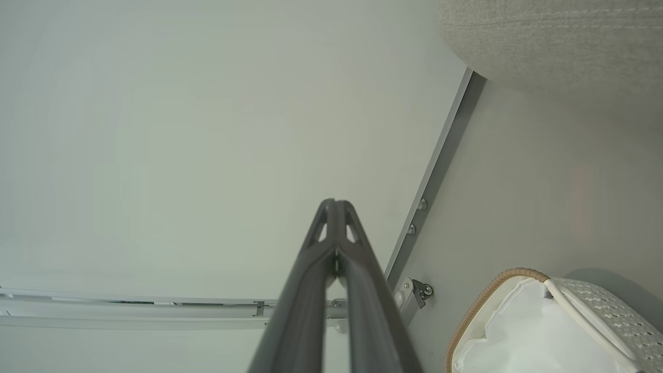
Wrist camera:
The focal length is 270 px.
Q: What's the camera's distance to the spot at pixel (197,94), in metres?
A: approximately 0.556 meters
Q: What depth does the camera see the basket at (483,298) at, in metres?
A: approximately 0.418 meters
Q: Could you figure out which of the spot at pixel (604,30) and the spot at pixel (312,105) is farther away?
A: the spot at pixel (312,105)
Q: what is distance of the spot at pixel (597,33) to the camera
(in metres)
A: approximately 0.150 meters
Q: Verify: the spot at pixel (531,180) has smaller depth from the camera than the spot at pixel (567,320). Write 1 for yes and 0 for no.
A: 0
